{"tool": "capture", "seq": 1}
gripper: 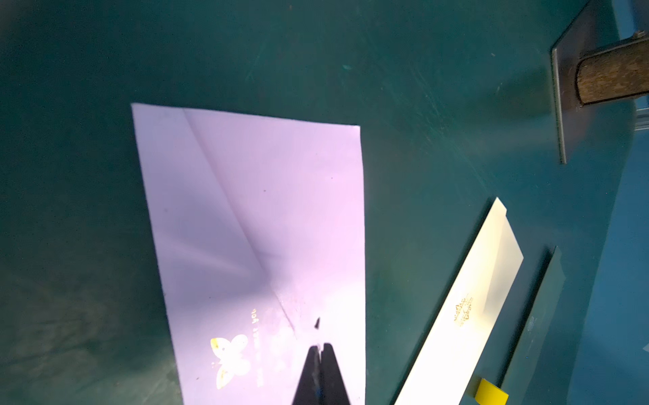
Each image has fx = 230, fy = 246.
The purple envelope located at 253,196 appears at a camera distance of 0.112 m.
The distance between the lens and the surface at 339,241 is 0.141 m.
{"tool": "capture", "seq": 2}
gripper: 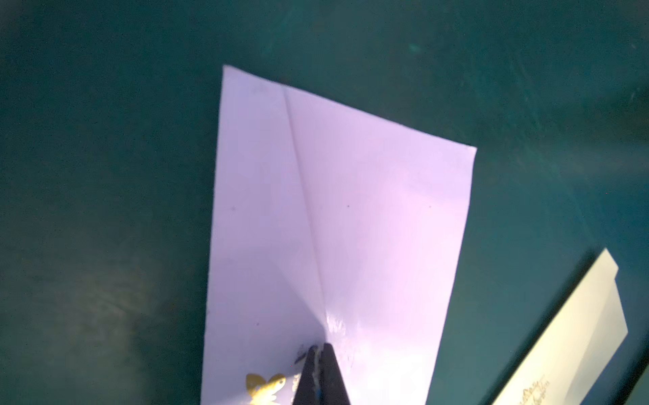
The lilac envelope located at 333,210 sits 0.087 m from the camera.
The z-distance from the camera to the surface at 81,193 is 0.061 m.
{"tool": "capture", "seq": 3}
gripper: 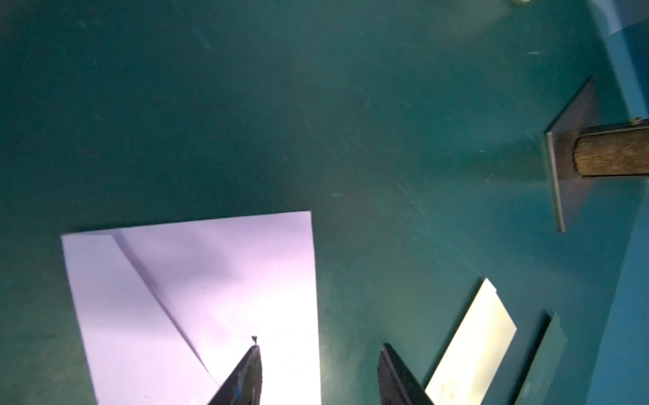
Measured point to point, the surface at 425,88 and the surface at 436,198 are 0.081 m apart.
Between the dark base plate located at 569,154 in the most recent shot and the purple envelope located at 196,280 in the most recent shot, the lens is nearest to the purple envelope.
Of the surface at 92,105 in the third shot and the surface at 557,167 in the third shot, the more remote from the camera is the surface at 557,167 in the third shot.
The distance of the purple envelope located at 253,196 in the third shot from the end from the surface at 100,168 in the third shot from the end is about 0.056 m.
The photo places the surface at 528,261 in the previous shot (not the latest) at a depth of 0.132 m.
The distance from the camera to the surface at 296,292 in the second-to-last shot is 0.089 m.
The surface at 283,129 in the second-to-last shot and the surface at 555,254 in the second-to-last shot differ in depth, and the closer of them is the surface at 283,129 in the second-to-last shot.
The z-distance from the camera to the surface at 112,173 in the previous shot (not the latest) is 0.063 m.
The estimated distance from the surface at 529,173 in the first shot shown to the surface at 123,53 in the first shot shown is 0.357 m.
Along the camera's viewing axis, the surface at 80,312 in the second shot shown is 0.066 m out.
